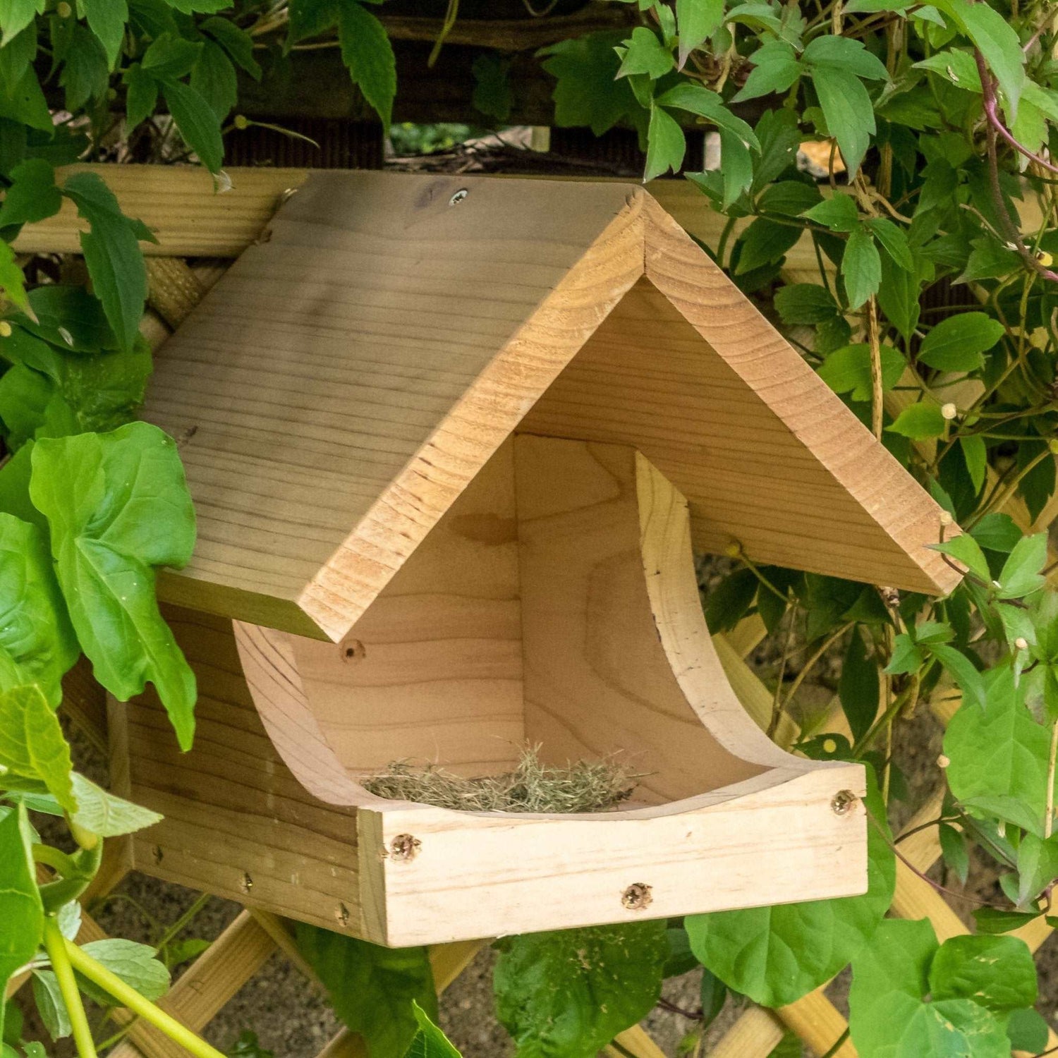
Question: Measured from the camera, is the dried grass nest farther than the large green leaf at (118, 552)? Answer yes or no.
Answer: Yes

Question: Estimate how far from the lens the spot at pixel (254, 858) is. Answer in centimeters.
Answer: It's about 66 centimetres away.

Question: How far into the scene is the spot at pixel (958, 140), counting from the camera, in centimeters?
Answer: It's roughly 70 centimetres from the lens.

